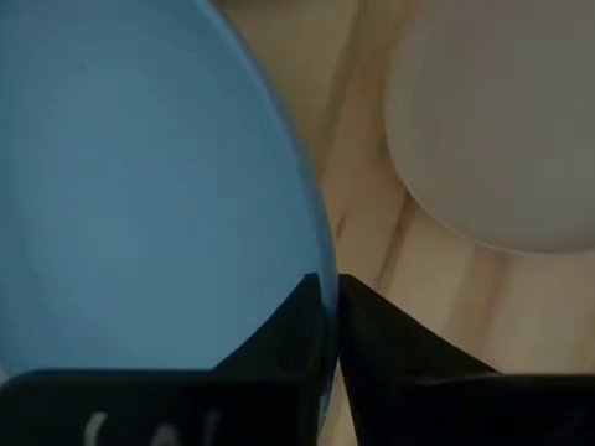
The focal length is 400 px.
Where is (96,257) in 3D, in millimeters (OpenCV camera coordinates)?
(-86, 15, 172)

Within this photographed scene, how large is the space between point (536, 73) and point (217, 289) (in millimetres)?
228

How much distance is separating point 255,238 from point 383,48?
0.646 feet

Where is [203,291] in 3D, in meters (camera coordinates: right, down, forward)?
(-0.034, 0.025, 0.147)

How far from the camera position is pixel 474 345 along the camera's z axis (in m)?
0.272

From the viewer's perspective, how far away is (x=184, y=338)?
0.523 ft

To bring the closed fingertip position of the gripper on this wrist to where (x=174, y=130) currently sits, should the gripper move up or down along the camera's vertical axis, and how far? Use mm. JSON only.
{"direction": "up", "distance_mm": 51}

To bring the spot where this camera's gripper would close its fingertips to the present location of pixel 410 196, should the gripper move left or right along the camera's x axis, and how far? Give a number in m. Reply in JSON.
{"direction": "right", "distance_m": 0.066}

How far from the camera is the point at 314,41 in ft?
0.912

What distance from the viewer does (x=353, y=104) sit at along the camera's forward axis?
275 millimetres

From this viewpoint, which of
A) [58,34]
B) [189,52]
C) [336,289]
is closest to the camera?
[336,289]

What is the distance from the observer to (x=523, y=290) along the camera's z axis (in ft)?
0.845

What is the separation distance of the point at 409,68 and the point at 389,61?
0.56 inches

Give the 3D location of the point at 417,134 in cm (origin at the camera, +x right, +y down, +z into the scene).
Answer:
(7.9, -5.8, 26.4)

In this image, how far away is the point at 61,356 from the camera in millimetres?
188

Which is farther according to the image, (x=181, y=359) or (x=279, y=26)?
(x=279, y=26)

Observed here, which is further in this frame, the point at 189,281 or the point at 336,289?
the point at 189,281

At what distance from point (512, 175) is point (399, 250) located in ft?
0.281

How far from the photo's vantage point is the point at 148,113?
135 millimetres

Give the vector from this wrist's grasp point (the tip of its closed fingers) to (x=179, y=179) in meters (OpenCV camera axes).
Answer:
(-0.051, -0.035, 0.029)

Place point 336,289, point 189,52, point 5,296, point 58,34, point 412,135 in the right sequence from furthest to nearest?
point 412,135, point 5,296, point 58,34, point 189,52, point 336,289

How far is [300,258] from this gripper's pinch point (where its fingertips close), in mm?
15

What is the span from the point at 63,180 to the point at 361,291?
0.137 m

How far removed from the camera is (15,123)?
0.163m

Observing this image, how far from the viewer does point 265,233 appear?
122 millimetres

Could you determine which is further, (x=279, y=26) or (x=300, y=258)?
(x=279, y=26)

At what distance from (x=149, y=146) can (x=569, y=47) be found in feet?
0.795
